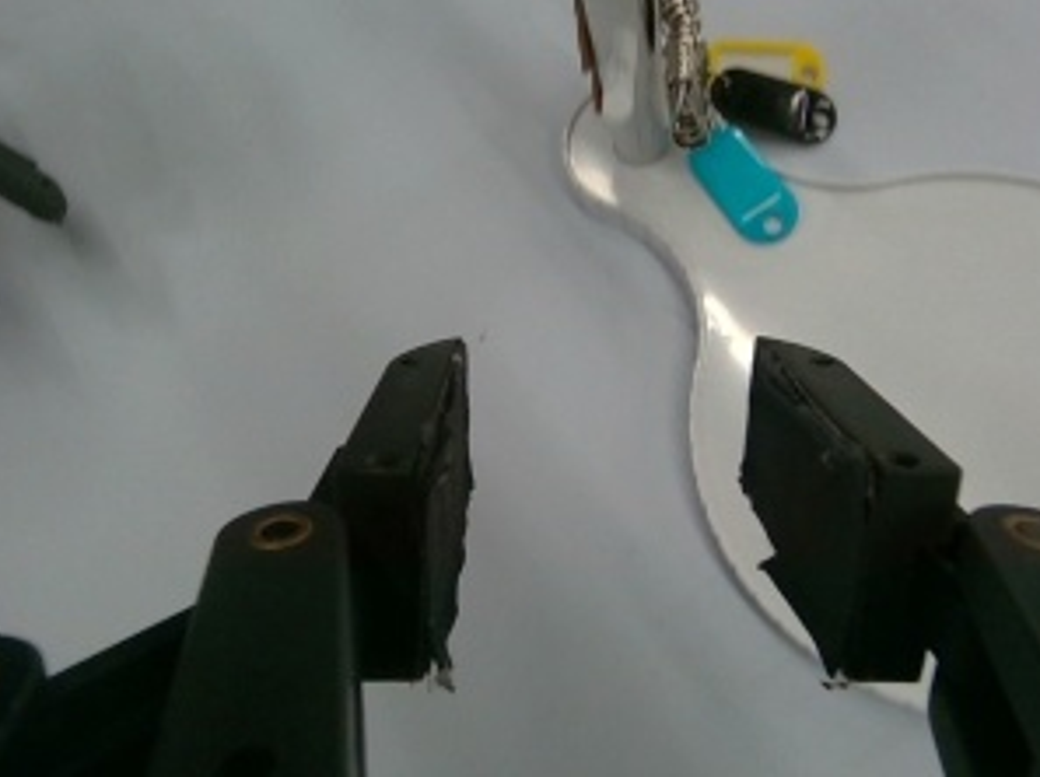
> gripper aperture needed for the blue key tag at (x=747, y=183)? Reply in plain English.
Side to side, the width of the blue key tag at (x=747, y=183) is about 2.2cm.
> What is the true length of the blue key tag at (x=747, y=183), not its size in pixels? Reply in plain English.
The true length of the blue key tag at (x=747, y=183), not its pixel size, is 4.3cm.
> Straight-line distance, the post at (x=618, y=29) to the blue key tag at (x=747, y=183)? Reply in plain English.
The distance from the post at (x=618, y=29) to the blue key tag at (x=747, y=183) is 8.1cm.
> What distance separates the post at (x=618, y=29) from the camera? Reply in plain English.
The photo places the post at (x=618, y=29) at a depth of 20.9cm.
